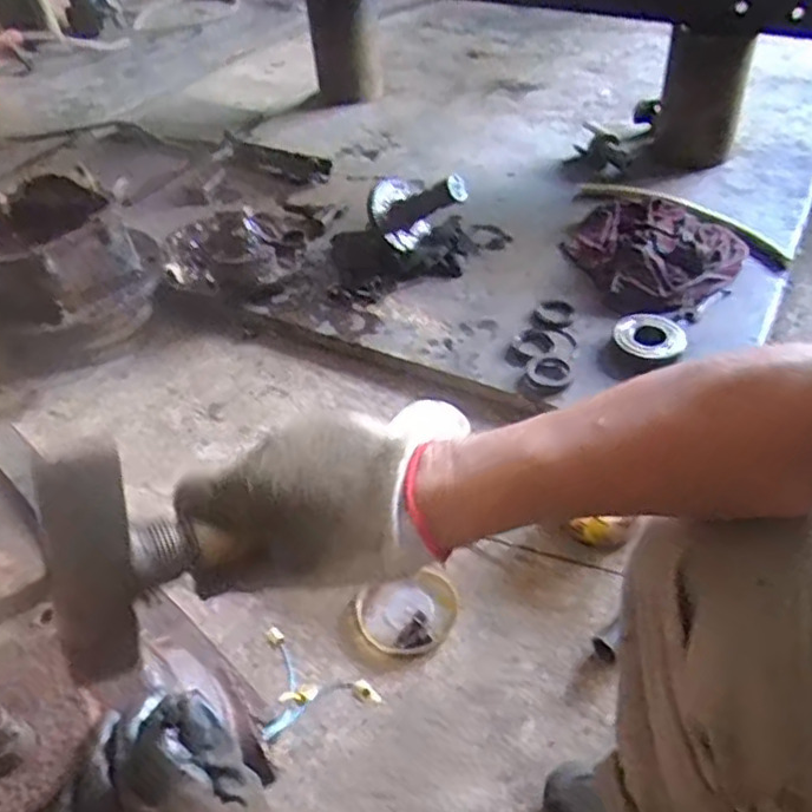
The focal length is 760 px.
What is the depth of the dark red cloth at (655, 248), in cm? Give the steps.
Edge pixels: (560, 247), (748, 248)
Physical span ≈ 32.8 cm
Apparent span = √((748 − 560)² + (248 − 247)²) = 188 px
Depth = focal length × physical span / apparent span = 760 × 32.8 / 188 = 132.6 cm
